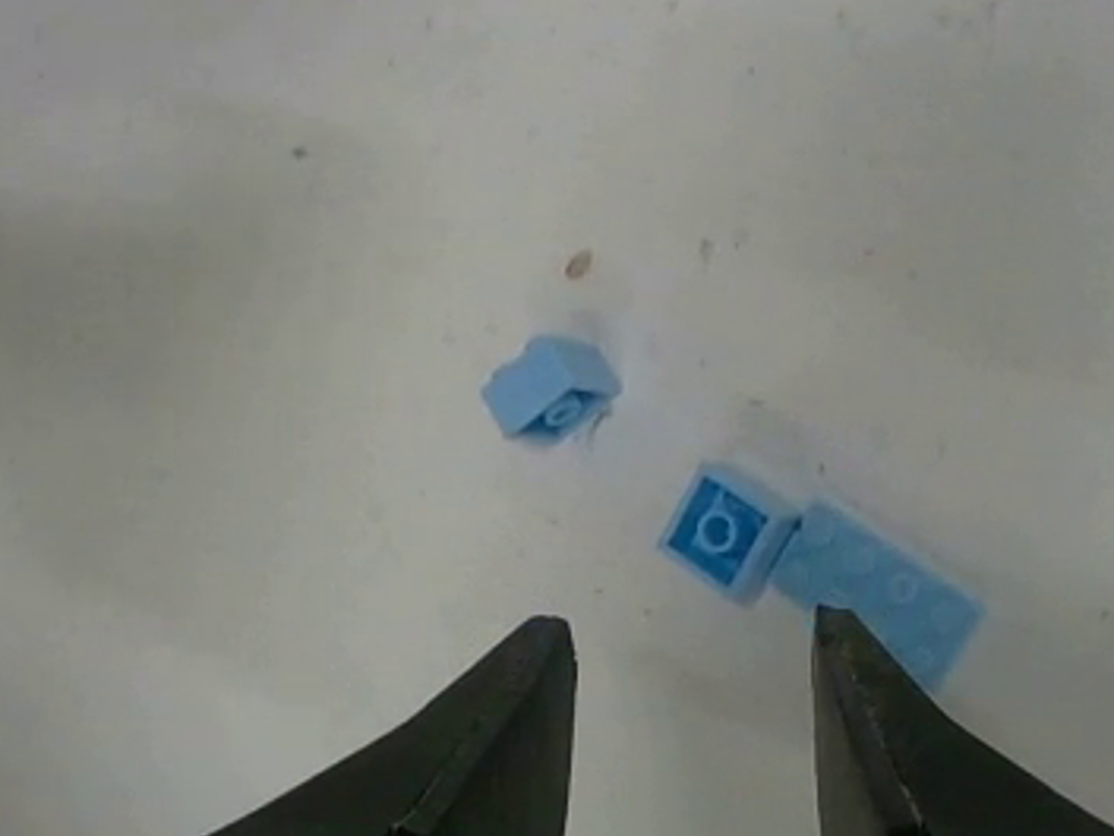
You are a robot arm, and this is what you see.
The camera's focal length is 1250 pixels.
Where, left or right, would the tiny light-blue plastic brick near (x=837, y=563) be in a left-right mirrored copy of the picture?
Answer: left
Would pushing the tiny light-blue plastic brick near (x=837, y=563) away from the small light blue brick near (x=557, y=389) send it rightward in this image?
Answer: yes
Working up from the photo's lower edge, would the small light blue brick near (x=557, y=389) be met later than the tiny light-blue plastic brick near (x=837, y=563)?
Answer: yes
